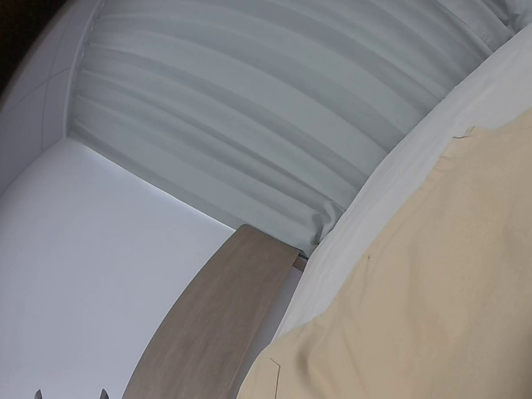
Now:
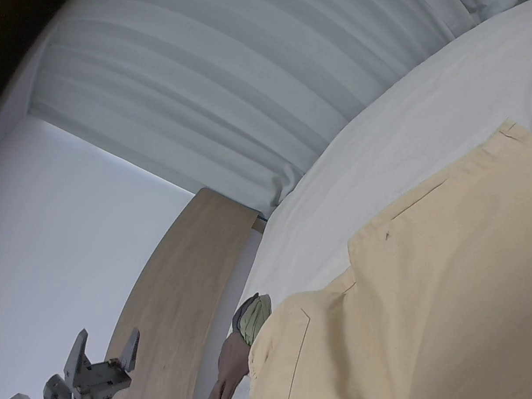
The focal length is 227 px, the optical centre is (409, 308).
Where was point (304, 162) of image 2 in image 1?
[345, 198]
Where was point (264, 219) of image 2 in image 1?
[305, 257]
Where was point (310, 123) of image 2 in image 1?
[348, 157]
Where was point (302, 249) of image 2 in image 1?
[322, 302]
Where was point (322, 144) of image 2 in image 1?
[363, 178]
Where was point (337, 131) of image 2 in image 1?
[377, 164]
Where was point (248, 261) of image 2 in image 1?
[286, 301]
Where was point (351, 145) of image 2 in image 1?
[389, 173]
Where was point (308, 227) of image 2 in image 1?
[333, 273]
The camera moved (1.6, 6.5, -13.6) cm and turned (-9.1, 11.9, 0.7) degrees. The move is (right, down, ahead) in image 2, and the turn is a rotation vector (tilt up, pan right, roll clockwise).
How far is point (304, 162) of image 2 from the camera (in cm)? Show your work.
In image 1: (345, 198)
Lens distortion: too large to triangulate
Estimated depth ≈ 100.3 cm
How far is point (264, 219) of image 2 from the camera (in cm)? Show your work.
In image 1: (305, 257)
Lens distortion: too large to triangulate
Estimated depth ≈ 119.1 cm
